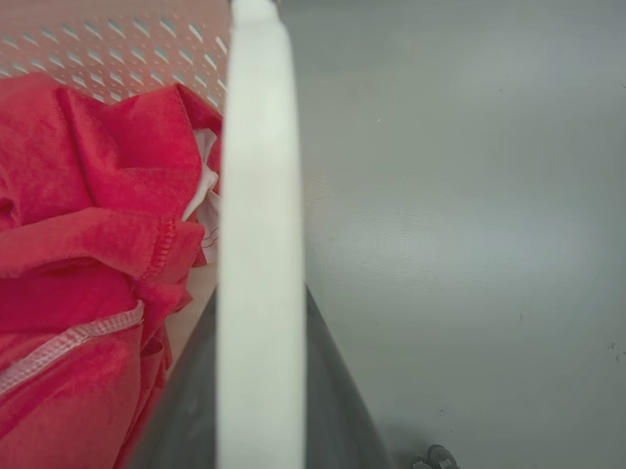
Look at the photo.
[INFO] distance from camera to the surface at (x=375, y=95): 13.7 inches
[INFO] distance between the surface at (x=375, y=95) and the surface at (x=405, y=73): 1.5 inches
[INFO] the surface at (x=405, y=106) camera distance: 13.6 inches
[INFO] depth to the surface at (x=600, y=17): 13.6 inches
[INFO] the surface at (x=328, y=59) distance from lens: 13.9 inches
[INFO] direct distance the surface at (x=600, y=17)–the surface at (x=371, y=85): 9.0 inches
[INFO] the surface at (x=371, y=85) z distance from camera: 13.7 inches
